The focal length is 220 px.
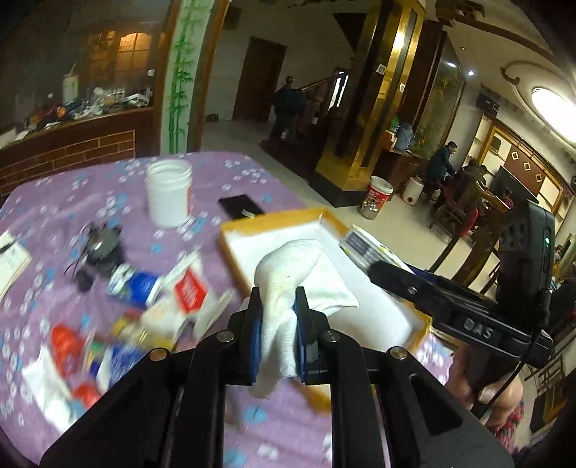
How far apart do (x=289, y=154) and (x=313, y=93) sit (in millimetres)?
1443

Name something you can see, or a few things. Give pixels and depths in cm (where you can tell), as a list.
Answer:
- purple flowered tablecloth (72, 194)
- black phone (239, 207): 47.4 cm
- white floor (374, 306): 33.2 cm
- white jar (169, 194): 33.8 cm
- tissue pack (364, 245)
- white cloth (298, 273): 12.4 cm

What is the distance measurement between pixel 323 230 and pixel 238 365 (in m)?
0.41

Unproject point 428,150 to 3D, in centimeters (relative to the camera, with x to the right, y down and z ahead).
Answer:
(265.6, -149.3, 299.1)

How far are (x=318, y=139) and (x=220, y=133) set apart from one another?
1.69m

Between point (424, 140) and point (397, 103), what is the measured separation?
5.410 feet

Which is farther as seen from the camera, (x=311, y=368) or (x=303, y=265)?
(x=303, y=265)

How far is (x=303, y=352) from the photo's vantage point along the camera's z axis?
0.247 ft

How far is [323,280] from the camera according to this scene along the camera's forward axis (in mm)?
135

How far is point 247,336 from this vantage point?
0.08m

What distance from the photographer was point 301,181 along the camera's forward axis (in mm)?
2557

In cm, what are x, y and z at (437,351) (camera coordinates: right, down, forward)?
(28.5, 20.5, 27.5)

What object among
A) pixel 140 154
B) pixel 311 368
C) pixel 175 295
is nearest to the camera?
pixel 311 368

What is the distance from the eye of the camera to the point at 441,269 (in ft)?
6.02

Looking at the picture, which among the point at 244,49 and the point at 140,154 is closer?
the point at 140,154

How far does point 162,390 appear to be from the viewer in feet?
0.16

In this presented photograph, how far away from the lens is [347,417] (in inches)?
1.64

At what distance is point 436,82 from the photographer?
1.91 m
